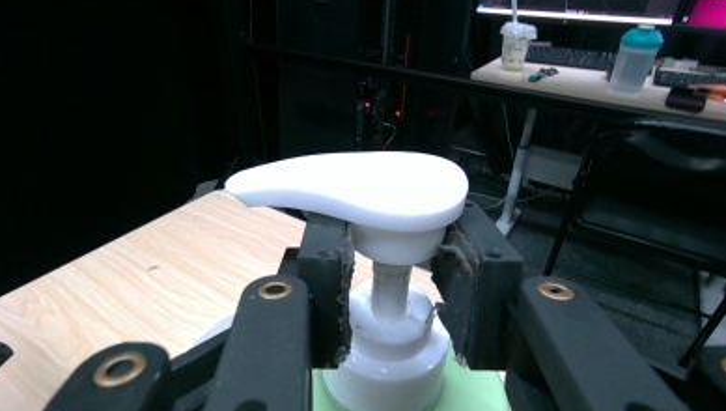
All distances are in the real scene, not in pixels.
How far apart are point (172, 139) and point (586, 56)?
1.515 m

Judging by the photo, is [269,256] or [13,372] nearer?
[13,372]

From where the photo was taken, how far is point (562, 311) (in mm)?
65

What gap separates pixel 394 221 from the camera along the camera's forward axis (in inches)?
3.42

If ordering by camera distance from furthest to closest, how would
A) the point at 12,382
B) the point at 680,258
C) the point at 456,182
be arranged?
the point at 680,258 → the point at 12,382 → the point at 456,182

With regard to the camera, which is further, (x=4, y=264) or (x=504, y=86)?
(x=4, y=264)

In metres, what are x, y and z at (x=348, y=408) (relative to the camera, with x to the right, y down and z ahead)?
(-0.005, 0.068, 0.136)

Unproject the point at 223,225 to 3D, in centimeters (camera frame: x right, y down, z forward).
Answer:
(-23.8, 3.3, 68.6)

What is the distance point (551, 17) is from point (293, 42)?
2.997 ft

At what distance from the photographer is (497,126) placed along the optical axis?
6.680ft

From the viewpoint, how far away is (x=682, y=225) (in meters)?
1.096

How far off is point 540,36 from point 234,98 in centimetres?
118.0

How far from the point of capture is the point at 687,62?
1.318 meters

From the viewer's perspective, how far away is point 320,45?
1533 millimetres

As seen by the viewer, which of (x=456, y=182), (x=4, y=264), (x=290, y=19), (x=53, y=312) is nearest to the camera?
(x=456, y=182)

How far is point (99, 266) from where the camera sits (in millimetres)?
584

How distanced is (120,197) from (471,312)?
5.302 feet

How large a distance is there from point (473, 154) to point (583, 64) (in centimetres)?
98.2

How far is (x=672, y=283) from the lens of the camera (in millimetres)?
1530

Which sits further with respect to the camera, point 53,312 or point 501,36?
point 501,36

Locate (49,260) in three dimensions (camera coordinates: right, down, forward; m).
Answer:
(-0.994, 0.175, 1.262)

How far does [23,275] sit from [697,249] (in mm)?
1880

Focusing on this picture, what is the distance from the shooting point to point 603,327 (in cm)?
6.1
